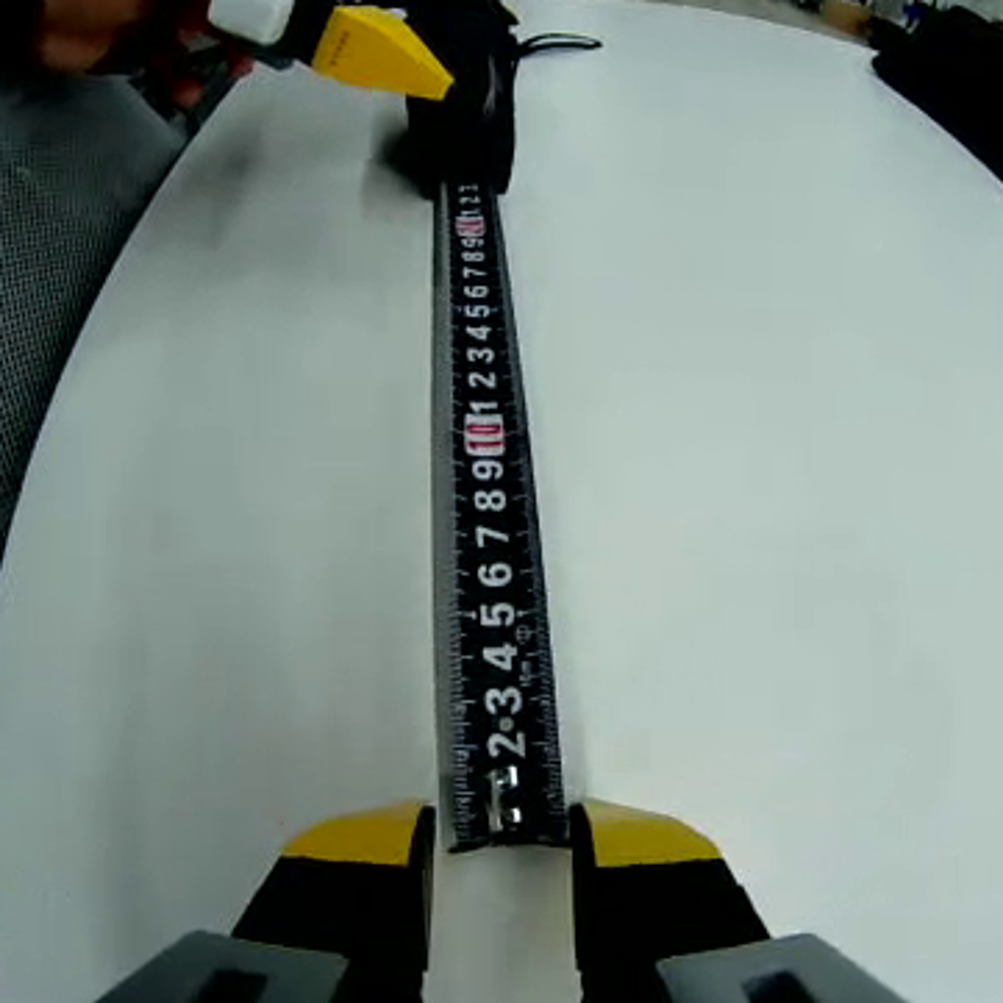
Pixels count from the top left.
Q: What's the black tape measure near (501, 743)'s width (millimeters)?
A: 23mm.
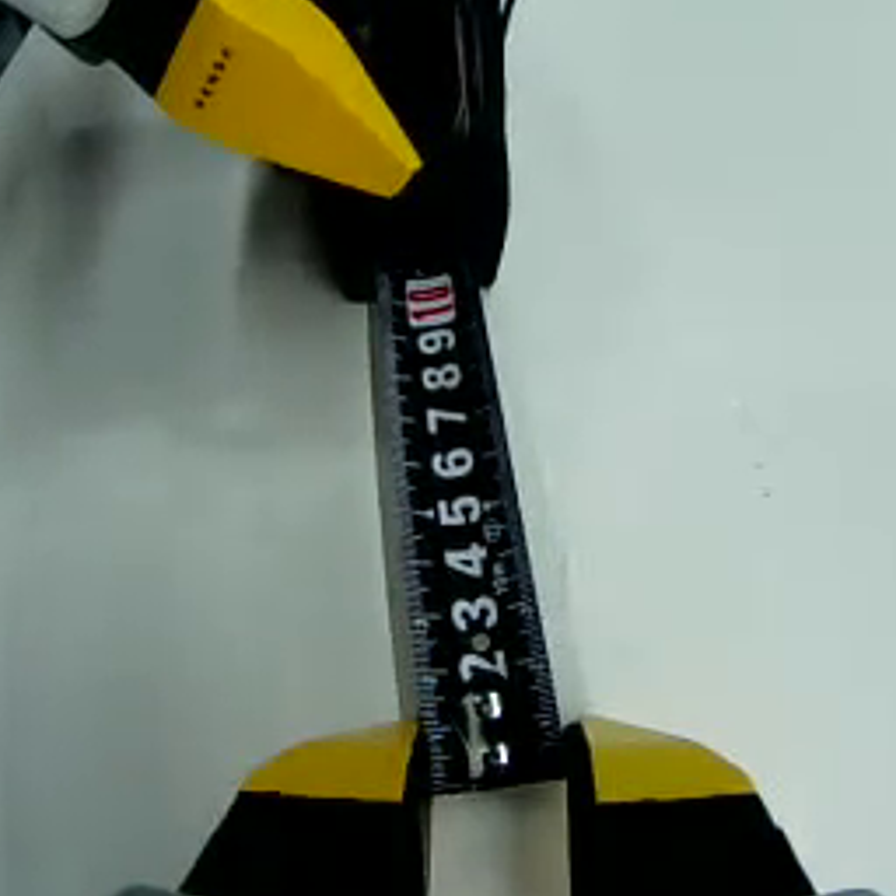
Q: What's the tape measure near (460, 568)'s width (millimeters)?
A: 24mm.
